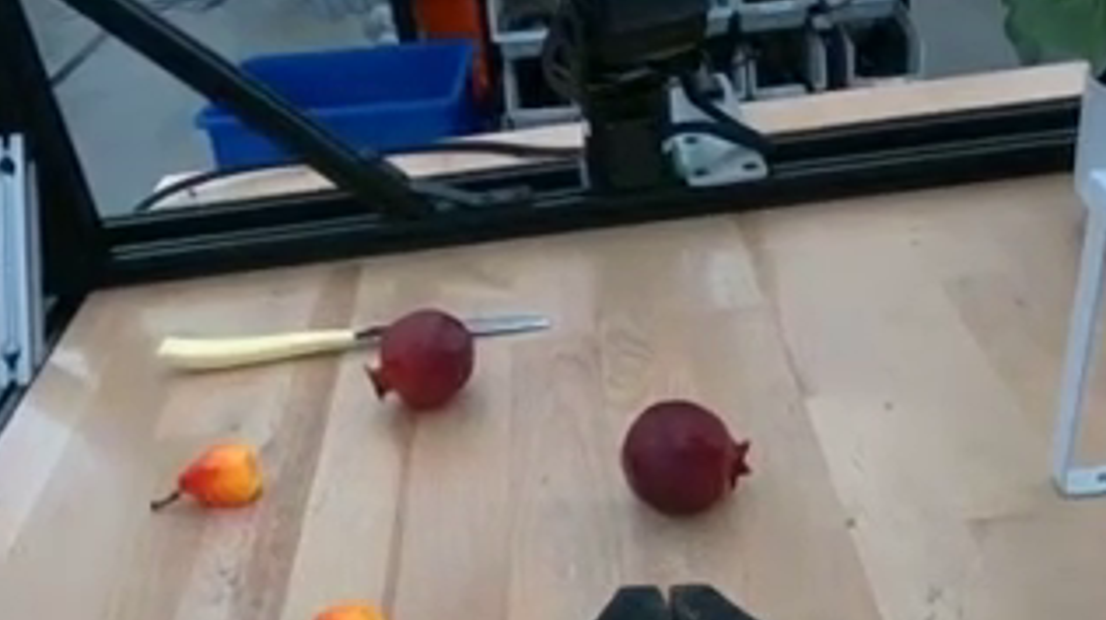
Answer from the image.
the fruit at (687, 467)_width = 4.6 cm
